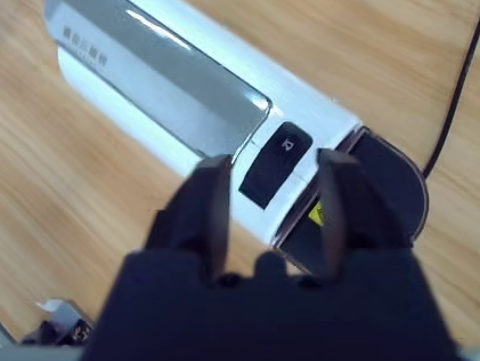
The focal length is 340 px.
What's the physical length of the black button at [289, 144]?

Roughly 4.7 cm.

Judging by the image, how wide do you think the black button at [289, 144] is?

Roughly 2.0 cm.

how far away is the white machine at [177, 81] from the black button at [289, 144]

Roughly 7.6 cm.

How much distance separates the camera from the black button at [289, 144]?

Roughly 18.3 cm.

